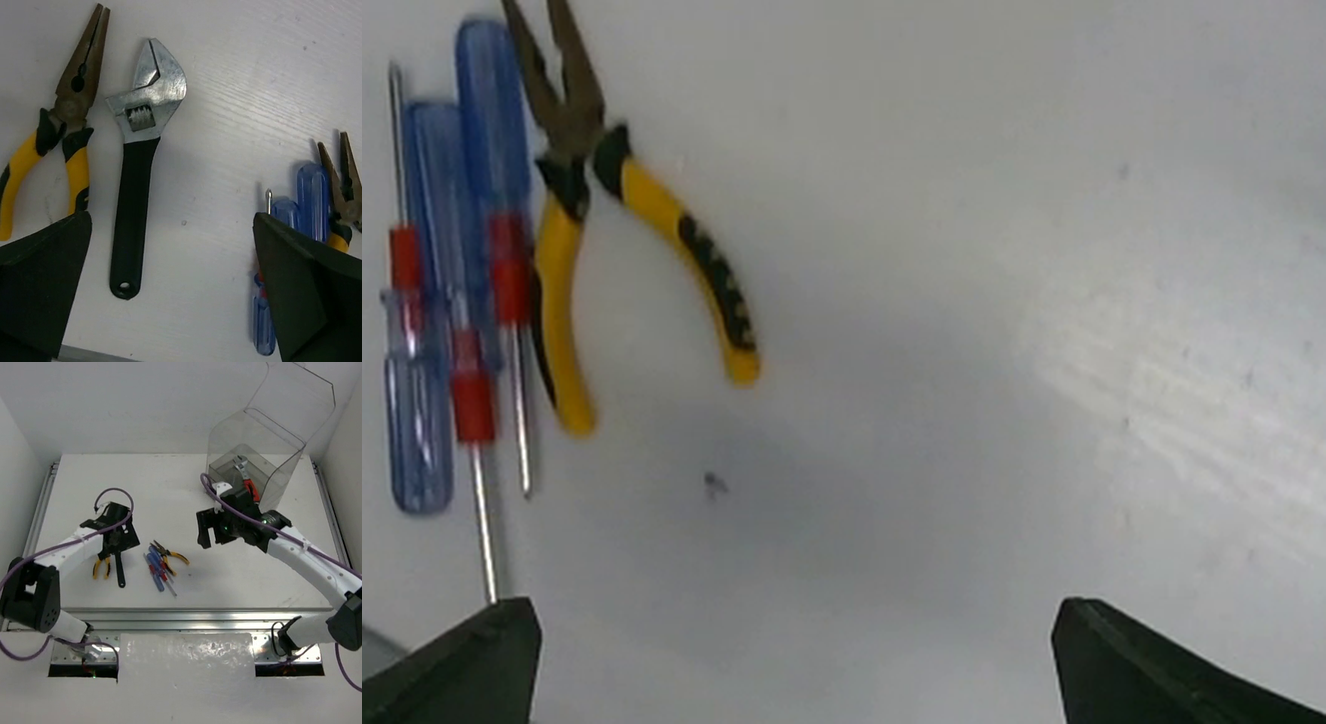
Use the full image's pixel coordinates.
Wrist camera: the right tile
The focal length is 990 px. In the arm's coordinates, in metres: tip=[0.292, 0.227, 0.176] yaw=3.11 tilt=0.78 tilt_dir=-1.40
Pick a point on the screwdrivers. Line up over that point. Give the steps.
Screwdrivers: pixel (457, 333)
Where the gripper would land: (909, 490)
Gap right in the picture ~ -0.153 m
Gap up in the picture ~ 0.055 m
Picture right, in the arm's axes = (cos(yaw), sin(yaw)) = (cos(3.11), sin(3.11)) = (-1.000, 0.032)
Picture up, in the arm's axes = (-sin(yaw), cos(yaw)) = (-0.032, -1.000)
Move = gap right * picture right + gap up * picture up = -0.153 * (-1.000, 0.032) + 0.055 * (-0.032, -1.000) = (0.151, -0.060) m
New position = tip + move = (0.292, 0.227) + (0.151, -0.060) = (0.443, 0.167) m
Distance to move = sqrt(0.151**2 + (-0.060)**2) = 0.162 m
Already lined up (within 0.02 m)? 0.162 >= 0.02, so no
